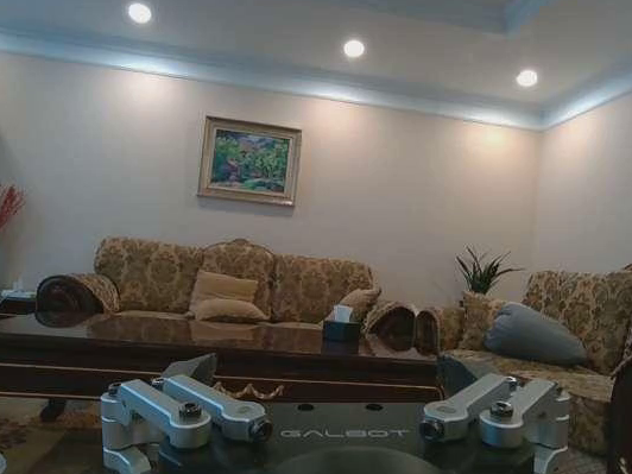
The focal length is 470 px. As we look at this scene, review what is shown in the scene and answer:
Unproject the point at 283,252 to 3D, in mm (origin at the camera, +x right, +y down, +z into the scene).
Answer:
(-268, 134, 3861)

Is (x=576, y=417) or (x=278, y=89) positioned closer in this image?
(x=576, y=417)

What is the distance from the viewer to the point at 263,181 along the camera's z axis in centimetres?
387.4

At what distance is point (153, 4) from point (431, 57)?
2062 millimetres

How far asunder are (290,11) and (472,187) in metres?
2.168

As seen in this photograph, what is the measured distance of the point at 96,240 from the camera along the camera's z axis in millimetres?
3590

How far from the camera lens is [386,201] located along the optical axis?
407.0 cm

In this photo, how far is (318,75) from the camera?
4.028 m

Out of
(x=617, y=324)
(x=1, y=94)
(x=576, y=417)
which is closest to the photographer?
(x=576, y=417)

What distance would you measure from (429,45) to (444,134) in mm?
942

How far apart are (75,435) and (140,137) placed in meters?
2.437

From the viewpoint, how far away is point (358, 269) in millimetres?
3638

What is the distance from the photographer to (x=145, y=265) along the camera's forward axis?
3.345 meters

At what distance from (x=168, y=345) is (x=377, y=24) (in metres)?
2.682

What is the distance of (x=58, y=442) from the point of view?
1.880 metres

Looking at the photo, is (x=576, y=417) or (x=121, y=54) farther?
(x=121, y=54)

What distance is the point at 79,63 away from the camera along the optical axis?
3.693m

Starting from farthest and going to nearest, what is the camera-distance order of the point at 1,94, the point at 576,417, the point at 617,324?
the point at 1,94 > the point at 617,324 > the point at 576,417

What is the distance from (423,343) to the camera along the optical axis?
2867mm

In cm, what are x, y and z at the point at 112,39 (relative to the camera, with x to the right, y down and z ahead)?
(-161.8, -156.7, 372.4)

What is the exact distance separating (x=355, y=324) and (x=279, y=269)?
5.100 feet

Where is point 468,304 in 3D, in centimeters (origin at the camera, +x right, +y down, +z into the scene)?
(87.3, 39.1, 267.1)

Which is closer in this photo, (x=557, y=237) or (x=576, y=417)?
(x=576, y=417)
